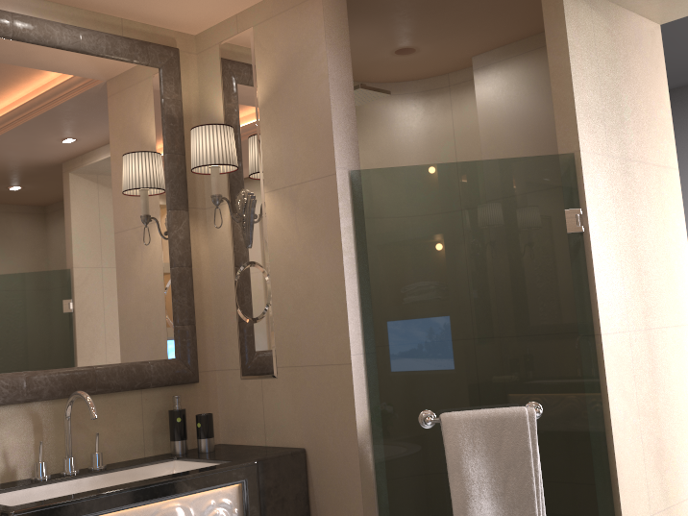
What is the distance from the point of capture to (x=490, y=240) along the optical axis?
6393 millimetres

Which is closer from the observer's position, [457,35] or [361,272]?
[457,35]

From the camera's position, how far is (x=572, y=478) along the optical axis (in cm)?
588

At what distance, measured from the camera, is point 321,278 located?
293 cm

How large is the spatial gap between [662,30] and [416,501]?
340 centimetres

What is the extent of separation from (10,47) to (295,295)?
129 cm

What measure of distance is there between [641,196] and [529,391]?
3.07m

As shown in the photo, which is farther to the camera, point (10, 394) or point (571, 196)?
point (571, 196)

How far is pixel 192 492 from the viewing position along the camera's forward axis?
2574mm

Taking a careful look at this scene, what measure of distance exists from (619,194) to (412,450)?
330 cm

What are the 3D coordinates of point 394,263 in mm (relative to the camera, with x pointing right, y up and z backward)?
(376, -42, -6356)

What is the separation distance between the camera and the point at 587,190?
2.94 meters

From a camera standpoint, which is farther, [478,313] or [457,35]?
[478,313]

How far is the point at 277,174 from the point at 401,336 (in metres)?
3.28

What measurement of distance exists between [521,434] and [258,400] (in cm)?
97

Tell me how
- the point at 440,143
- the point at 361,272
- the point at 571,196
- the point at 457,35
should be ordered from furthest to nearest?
the point at 571,196
the point at 361,272
the point at 440,143
the point at 457,35

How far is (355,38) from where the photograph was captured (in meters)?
3.66

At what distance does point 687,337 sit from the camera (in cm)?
336

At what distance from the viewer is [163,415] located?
10.3 feet

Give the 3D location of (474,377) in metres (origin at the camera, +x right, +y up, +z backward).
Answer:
(0.94, -0.86, -6.18)

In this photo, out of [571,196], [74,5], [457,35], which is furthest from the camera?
[571,196]

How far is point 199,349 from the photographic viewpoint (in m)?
3.30

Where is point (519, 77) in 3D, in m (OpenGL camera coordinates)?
(0.80, 0.82, -3.85)
